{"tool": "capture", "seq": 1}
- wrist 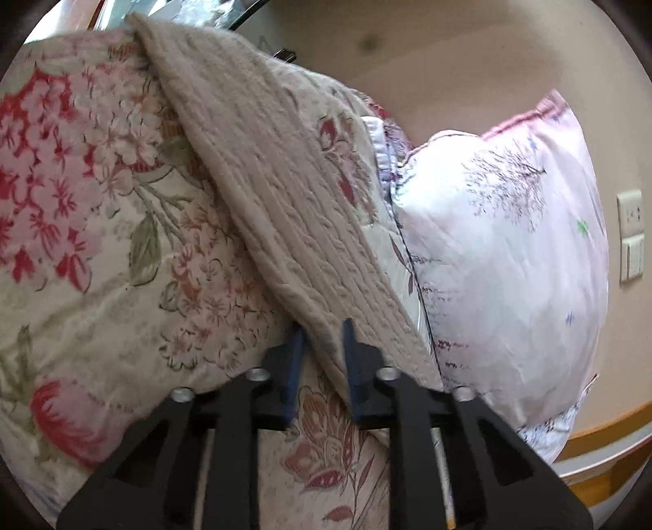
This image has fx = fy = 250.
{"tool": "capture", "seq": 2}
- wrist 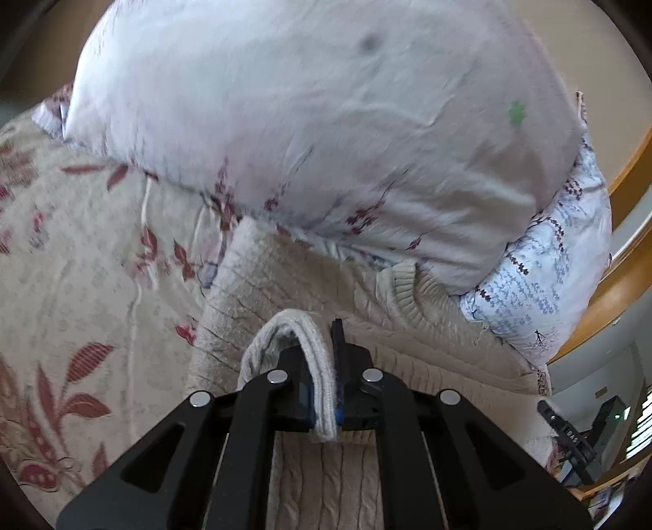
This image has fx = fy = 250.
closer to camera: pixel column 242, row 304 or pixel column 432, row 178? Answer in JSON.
{"result": "pixel column 242, row 304"}
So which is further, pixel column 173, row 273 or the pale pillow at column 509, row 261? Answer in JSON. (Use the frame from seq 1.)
{"result": "pale pillow at column 509, row 261"}
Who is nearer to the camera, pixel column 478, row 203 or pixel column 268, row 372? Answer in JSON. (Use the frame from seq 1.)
{"result": "pixel column 268, row 372"}
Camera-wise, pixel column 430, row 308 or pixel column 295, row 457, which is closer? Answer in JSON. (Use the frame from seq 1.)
{"result": "pixel column 295, row 457"}
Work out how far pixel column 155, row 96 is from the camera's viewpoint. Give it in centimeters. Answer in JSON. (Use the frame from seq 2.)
{"result_cm": 10.0}
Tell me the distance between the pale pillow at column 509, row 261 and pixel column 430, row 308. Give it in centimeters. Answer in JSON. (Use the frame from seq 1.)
{"result_cm": 11.2}
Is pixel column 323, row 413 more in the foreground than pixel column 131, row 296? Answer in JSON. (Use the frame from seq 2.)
{"result": true}
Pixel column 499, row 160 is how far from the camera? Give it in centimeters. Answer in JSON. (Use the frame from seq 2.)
{"result_cm": 14.7}
